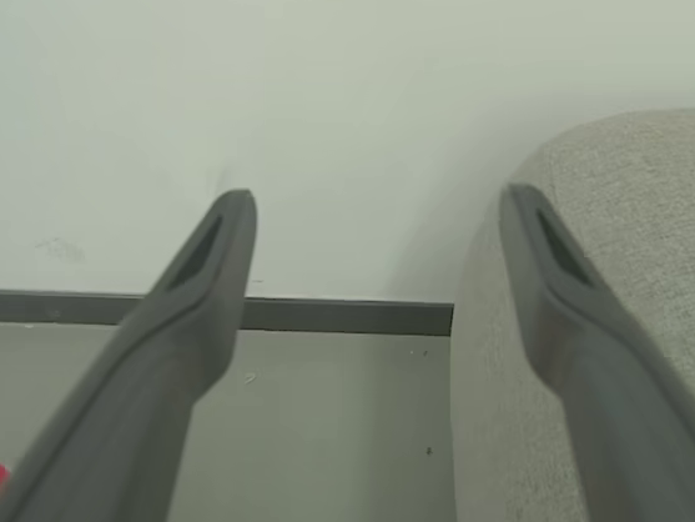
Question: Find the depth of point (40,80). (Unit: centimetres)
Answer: 47.2 centimetres

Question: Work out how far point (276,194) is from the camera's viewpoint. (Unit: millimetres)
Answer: 538 millimetres

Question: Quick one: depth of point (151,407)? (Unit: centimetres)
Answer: 7.5 centimetres

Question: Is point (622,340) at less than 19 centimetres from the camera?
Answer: yep

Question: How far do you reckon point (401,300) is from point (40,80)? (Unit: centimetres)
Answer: 38.0 centimetres

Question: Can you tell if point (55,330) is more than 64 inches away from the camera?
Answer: nope

